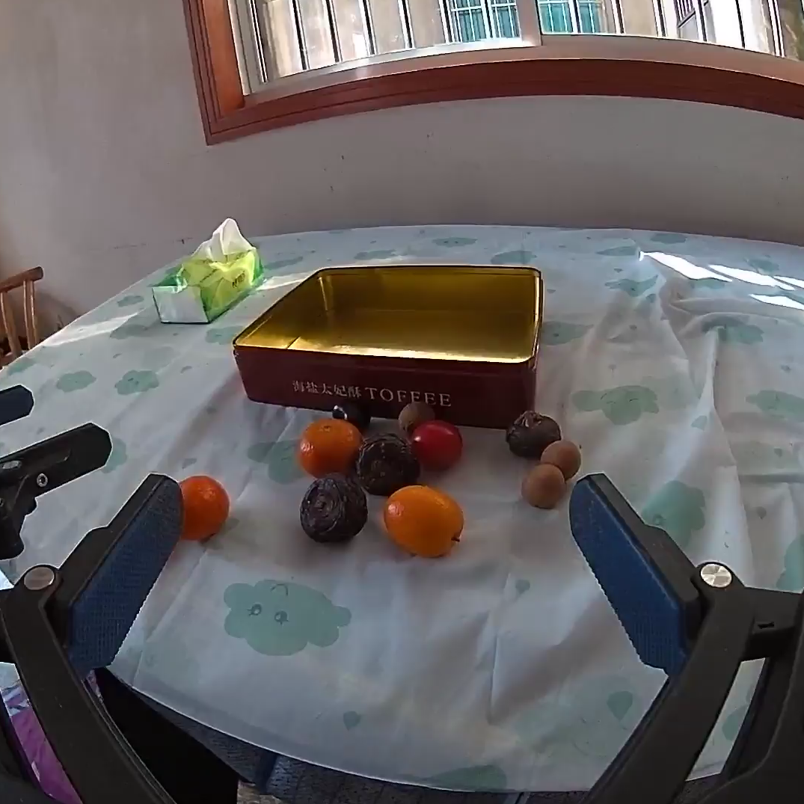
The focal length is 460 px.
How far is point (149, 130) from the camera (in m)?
1.076
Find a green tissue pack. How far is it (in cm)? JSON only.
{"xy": [223, 270], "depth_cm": 57.5}
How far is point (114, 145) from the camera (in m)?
1.157
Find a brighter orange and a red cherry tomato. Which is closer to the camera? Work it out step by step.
Brighter orange: pixel (422, 520), depth: about 21.2 cm
Red cherry tomato: pixel (435, 438), depth: about 27.1 cm
Compare the depths: 21.2 < 27.1
Answer: brighter orange
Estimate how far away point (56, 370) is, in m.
0.493
